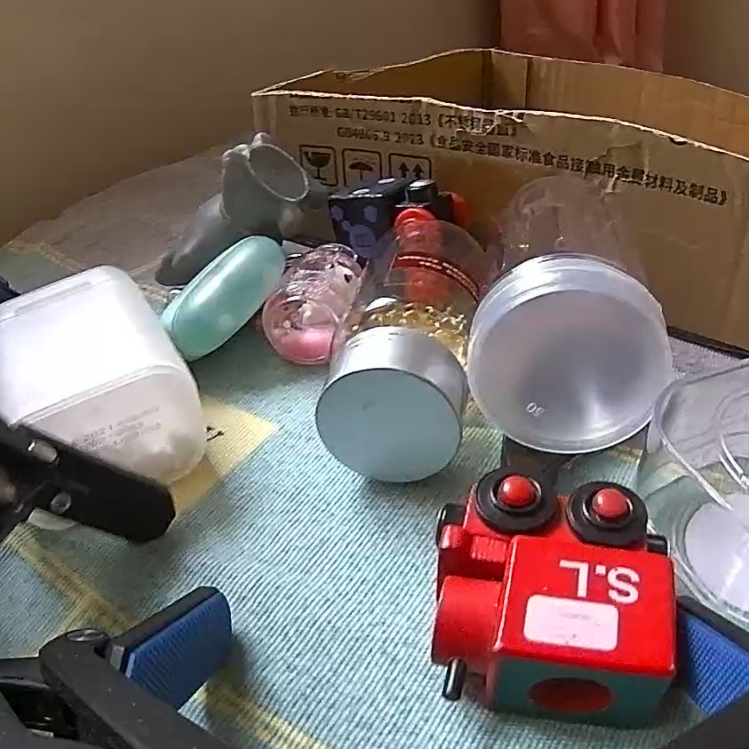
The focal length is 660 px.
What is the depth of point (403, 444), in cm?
17.8
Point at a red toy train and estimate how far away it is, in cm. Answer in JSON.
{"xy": [553, 618], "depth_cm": 12.5}
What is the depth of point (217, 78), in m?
0.504
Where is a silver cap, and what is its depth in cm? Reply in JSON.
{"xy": [394, 404], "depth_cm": 17.1}
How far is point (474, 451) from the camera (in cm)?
20.2
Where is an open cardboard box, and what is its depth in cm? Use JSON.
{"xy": [558, 147], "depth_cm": 22.7}
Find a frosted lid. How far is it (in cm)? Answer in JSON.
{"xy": [567, 361], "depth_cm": 16.6}
